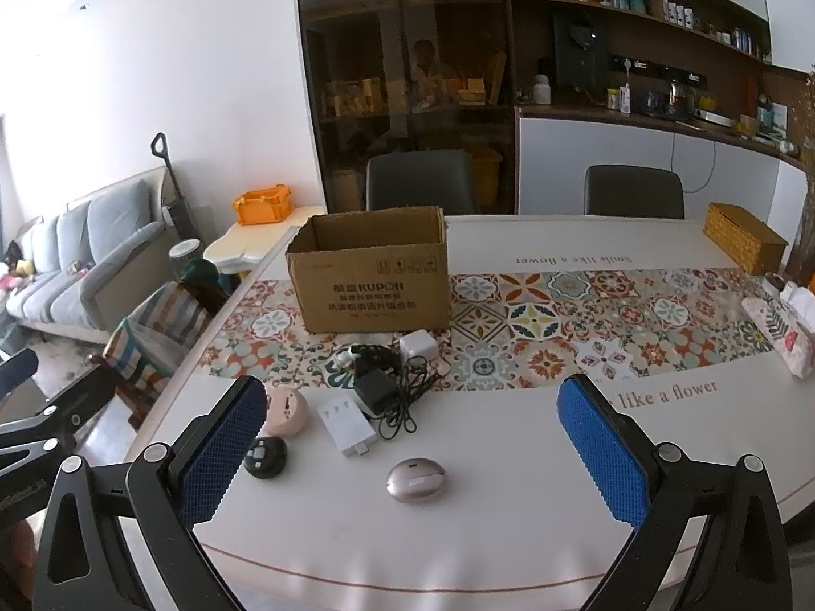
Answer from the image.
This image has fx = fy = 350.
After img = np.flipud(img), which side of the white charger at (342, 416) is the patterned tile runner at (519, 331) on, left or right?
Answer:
right
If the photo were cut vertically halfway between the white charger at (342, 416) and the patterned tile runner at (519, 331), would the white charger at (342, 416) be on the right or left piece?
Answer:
left
